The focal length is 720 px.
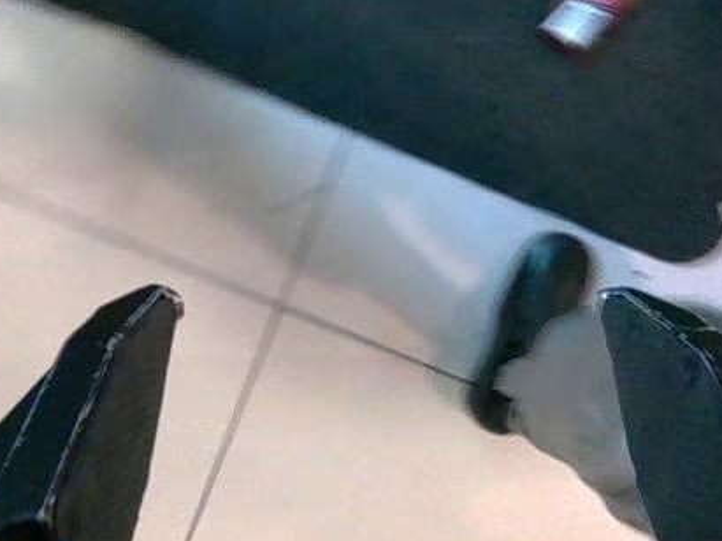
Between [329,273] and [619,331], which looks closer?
[619,331]

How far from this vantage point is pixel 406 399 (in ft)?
2.260

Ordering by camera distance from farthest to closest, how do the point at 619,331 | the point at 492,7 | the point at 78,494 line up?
the point at 492,7
the point at 619,331
the point at 78,494

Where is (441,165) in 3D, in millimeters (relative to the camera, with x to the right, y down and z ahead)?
(74, -97, 655)

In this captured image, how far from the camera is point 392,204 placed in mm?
662

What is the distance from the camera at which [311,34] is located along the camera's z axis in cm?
63.3

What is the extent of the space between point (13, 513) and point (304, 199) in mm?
612

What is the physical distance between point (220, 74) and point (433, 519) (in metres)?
0.469

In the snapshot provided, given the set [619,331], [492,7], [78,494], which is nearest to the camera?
[78,494]

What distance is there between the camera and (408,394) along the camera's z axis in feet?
2.258

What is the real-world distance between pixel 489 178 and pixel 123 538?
1.950ft

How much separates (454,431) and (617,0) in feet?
1.360

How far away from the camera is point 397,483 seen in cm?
70.0

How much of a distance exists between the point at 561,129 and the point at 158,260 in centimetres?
39.5

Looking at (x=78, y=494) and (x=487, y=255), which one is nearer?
(x=78, y=494)

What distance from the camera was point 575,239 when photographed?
65.6 centimetres

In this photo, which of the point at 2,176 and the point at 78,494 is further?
the point at 2,176

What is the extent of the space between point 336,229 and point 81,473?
1.969 feet

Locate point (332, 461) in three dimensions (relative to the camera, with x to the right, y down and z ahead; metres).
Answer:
(-0.028, 0.183, 0.702)

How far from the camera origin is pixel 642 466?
4.14 inches

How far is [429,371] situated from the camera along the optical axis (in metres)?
0.683

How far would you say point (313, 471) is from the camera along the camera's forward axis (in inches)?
27.74

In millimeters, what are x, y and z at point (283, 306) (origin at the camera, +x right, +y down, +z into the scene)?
(-75, 34, 686)
